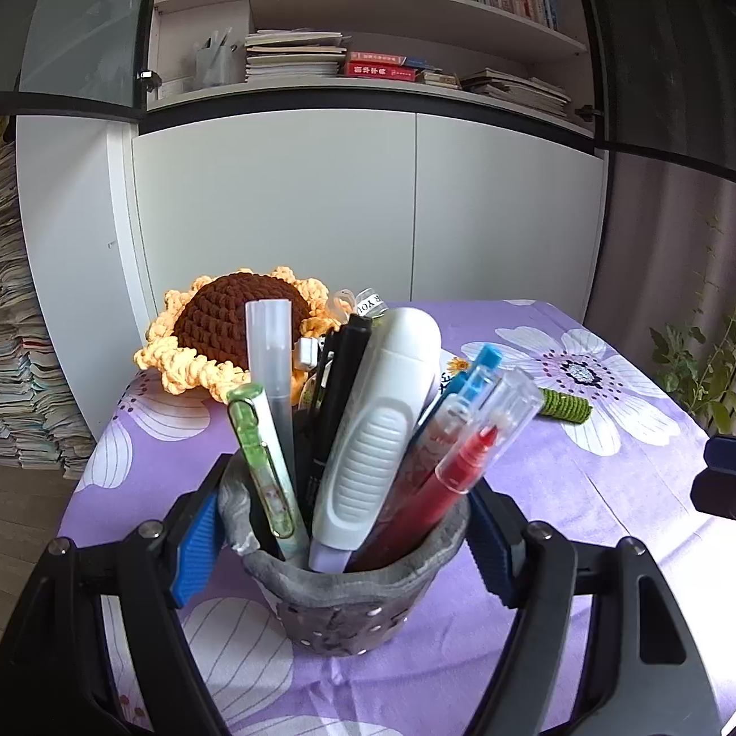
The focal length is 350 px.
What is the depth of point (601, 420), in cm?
25.6
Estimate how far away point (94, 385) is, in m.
0.595
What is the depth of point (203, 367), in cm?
25.7
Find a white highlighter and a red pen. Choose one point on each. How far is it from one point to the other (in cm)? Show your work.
White highlighter: pixel (377, 429), depth ≈ 7.7 cm
Red pen: pixel (438, 486), depth ≈ 8.0 cm
Offset across the image ≈ 2.2 cm
Depth offset = 8.0 − 7.7 = 0.3 cm
Total distance = √(offset across the image² + depth offset²) = √(2.2² + 0.3²) = 2.2 cm
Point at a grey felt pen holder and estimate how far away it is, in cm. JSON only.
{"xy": [342, 600], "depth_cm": 6.7}
